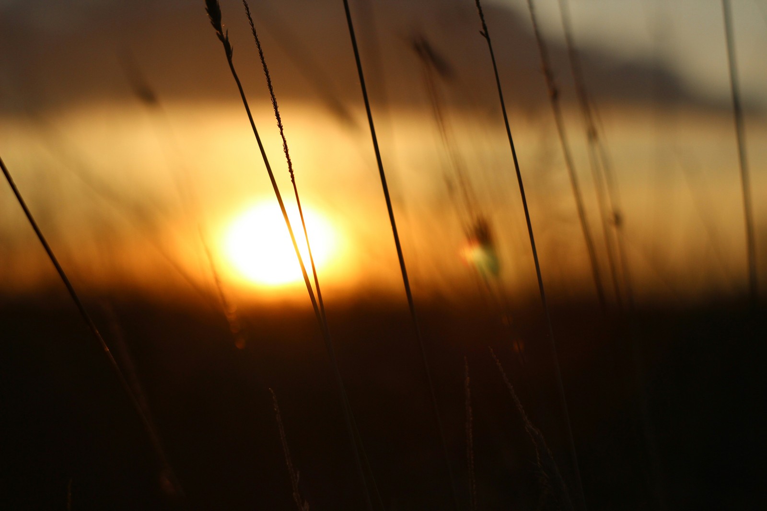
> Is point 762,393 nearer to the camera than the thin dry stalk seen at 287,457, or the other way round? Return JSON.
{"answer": "thin dry stalk seen at 287,457"}
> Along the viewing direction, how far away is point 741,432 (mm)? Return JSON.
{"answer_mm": 486}
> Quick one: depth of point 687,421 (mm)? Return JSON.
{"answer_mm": 510}
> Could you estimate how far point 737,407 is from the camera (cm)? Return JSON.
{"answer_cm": 51.4}
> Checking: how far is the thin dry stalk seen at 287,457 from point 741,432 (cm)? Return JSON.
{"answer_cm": 42.9}
